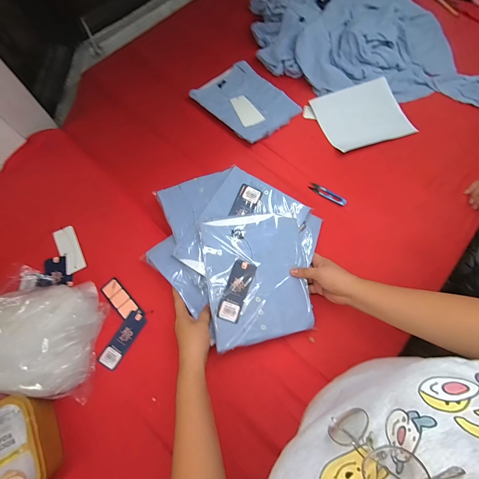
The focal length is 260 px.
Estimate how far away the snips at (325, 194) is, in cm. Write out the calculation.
Edges: (309, 184), (345, 204)
Actual size ≈ 10.8 cm
Size in pixels = sqrt((345 - 309)^2 + (204 - 184)^2) = 41 px
Distance = focal length * actual size / size in pixels = 260 * 10.8 / 41 = 68.5 cm
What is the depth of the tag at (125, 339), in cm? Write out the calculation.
Edges: (142, 311), (104, 367)
Actual size ≈ 14.7 cm
Size in pixels = sqrt((142 - 104)^2 + (367 - 311)^2) = 68 px
Distance = focal length * actual size / size in pixels = 260 * 14.7 / 68 = 56.2 cm
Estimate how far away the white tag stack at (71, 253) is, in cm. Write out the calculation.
Edges: (62, 228), (78, 271)
Actual size ≈ 11.2 cm
Size in pixels = sqrt((78 - 62)^2 + (271 - 228)^2) = 46 px
Distance = focal length * actual size / size in pixels = 260 * 11.2 / 46 = 63.3 cm
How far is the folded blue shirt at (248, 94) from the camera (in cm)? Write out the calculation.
Edges: (189, 93), (301, 112)
Actual size ≈ 33.7 cm
Size in pixels = sqrt((301 - 189)^2 + (112 - 93)^2) = 114 px
Distance = focal length * actual size / size in pixels = 260 * 33.7 / 114 = 76.9 cm
